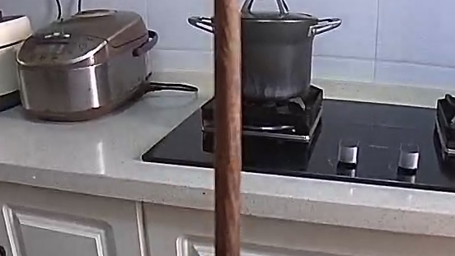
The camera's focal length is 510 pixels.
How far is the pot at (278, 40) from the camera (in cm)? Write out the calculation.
Real size ≈ 18.1 cm
Edge pixels: (256, 100), (292, 11)
Size in pixels = √((292 − 256)² + (100 − 11)²) = 96 px
Distance = focal length × real size ÷ size in pixels = 510 × 18.1 ÷ 96 = 96.2 cm
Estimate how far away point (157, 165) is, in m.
0.858
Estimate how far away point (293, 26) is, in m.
0.901
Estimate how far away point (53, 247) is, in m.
0.958
